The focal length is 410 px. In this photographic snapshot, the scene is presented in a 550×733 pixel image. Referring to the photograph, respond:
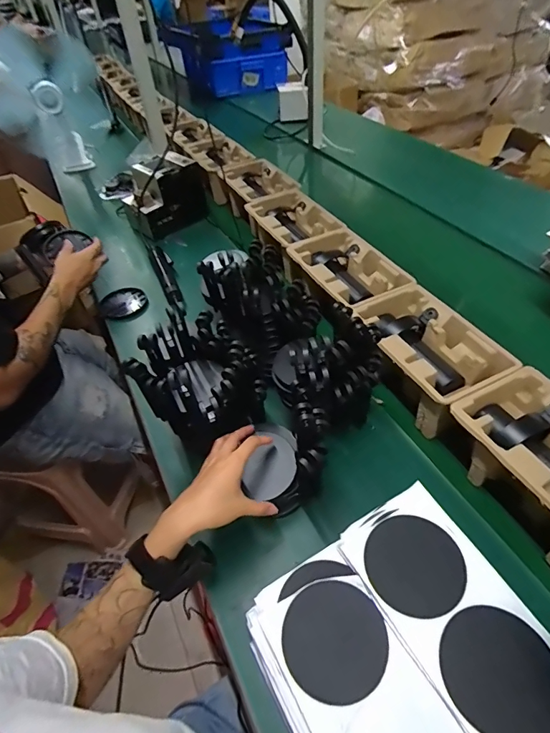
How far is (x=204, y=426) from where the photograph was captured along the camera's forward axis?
58.9 centimetres

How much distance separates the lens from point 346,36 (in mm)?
2101

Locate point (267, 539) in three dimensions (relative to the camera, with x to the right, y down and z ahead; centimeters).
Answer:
(-1.0, 22.7, 54.3)

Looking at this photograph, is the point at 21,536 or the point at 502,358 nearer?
the point at 502,358

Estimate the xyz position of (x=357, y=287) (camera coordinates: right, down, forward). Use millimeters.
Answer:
(159, -153, 795)

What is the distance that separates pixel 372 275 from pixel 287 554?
20.08 inches

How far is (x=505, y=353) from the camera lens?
1.908ft

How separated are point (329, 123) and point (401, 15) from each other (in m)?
0.797

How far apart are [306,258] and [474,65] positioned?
1.973 metres

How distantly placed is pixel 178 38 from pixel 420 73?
4.316ft

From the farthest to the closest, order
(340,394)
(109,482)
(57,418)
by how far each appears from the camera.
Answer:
(109,482) > (57,418) > (340,394)

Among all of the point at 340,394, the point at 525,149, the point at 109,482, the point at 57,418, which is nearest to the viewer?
the point at 340,394

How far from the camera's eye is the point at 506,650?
0.358 meters

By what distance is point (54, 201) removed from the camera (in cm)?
148.4

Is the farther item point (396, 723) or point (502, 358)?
point (502, 358)

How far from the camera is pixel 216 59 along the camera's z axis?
178.4 centimetres

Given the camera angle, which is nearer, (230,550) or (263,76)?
(230,550)

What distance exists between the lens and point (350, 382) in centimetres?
53.3

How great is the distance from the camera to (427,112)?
2.067m

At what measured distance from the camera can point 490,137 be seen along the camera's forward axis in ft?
6.945

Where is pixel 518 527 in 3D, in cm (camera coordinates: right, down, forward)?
(33.0, 21.8, 55.9)

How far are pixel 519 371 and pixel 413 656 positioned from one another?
0.378 meters

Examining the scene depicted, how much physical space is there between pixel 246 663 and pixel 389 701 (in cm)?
17.6
